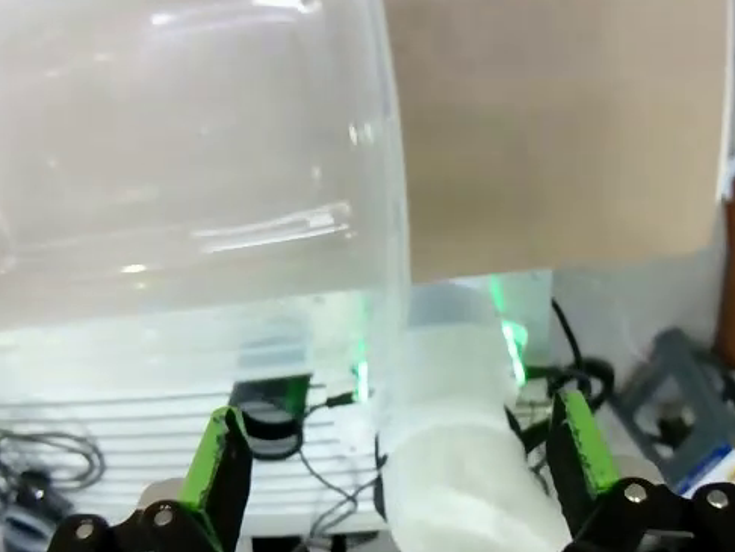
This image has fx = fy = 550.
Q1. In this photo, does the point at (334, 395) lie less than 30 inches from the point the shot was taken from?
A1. yes

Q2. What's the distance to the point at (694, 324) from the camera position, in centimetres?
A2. 151.7 centimetres

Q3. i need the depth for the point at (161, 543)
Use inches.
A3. 3.4 inches

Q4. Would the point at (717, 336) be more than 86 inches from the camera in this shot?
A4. no

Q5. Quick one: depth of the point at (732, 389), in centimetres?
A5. 140.1 centimetres

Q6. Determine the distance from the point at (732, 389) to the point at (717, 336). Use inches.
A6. 7.8 inches

